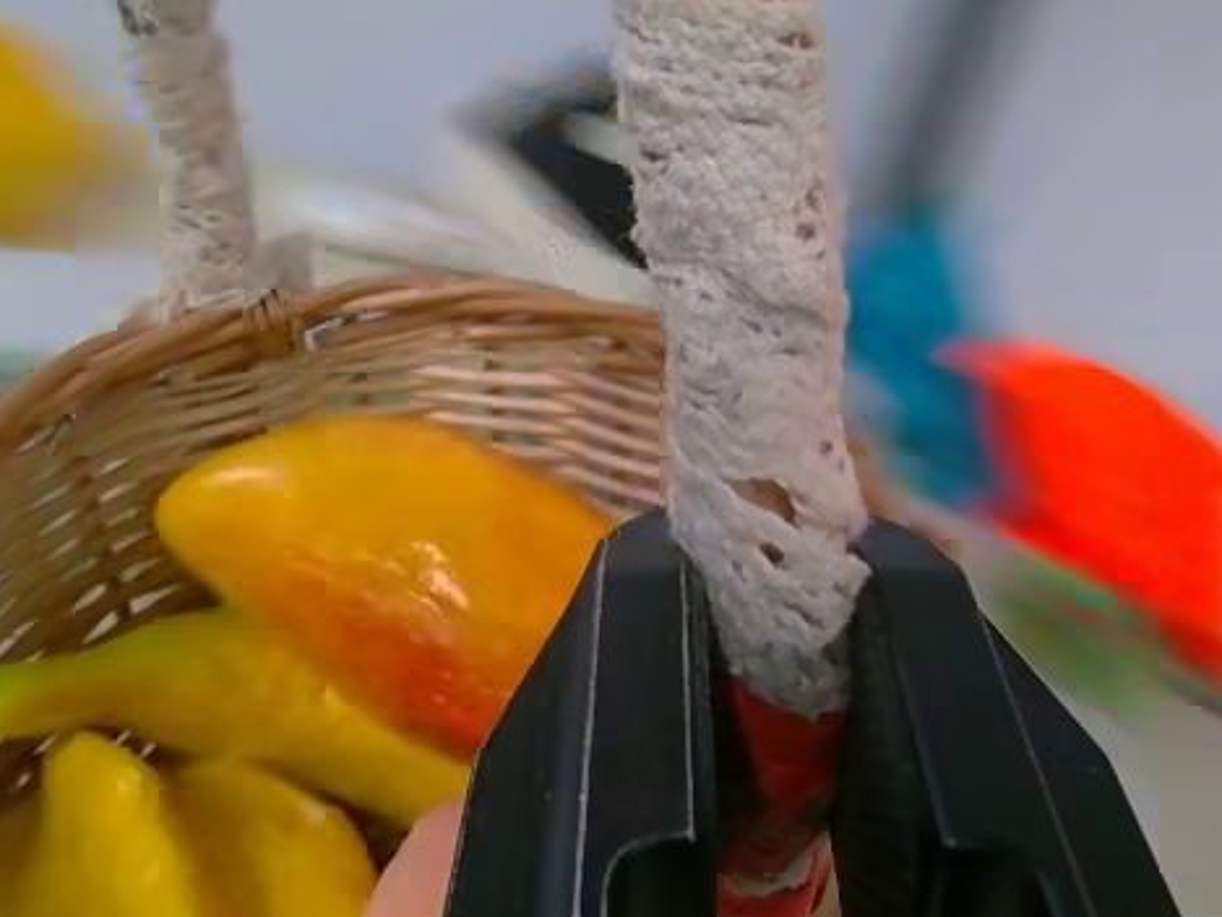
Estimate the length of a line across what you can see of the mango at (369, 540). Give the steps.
Real size ≈ 5.2 cm
Edges: (302, 653), (439, 425)
Size in the image = √((439 − 302)² + (653 − 425)²) = 266 px
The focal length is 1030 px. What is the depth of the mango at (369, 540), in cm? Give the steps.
Distance from the camera = focal length × real size / size in the image = 1030 × 5.2 / 266 = 20.1 cm
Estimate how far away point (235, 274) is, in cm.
22.1
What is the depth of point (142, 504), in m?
0.232
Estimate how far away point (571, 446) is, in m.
0.271
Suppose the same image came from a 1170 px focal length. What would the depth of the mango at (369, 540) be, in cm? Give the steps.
Distance from the camera = focal length × real size / size in the image = 1170 × 5.2 / 266 = 22.9 cm
